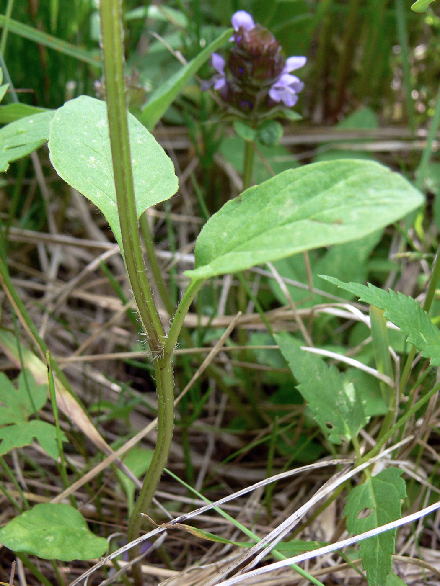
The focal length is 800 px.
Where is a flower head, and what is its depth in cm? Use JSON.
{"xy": [254, 71], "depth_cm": 22.2}
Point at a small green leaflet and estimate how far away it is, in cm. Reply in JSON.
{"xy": [301, 215], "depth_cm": 13.3}
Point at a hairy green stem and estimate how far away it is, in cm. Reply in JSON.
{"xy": [136, 258], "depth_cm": 14.2}
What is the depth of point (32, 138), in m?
0.171
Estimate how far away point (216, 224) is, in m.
0.146
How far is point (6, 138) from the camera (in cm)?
17.1
